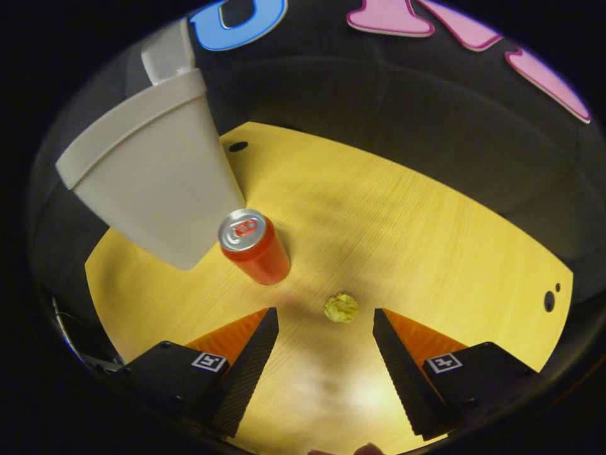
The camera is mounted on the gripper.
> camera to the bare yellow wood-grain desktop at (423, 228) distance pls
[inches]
12.1 inches.
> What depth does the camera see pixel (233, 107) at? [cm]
41.3 centimetres.
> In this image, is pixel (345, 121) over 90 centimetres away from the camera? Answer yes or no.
No.
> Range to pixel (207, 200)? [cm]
27.3 centimetres.
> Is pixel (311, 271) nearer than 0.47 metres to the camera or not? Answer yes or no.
Yes.
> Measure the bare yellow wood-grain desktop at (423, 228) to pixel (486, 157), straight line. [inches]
8.5 inches.
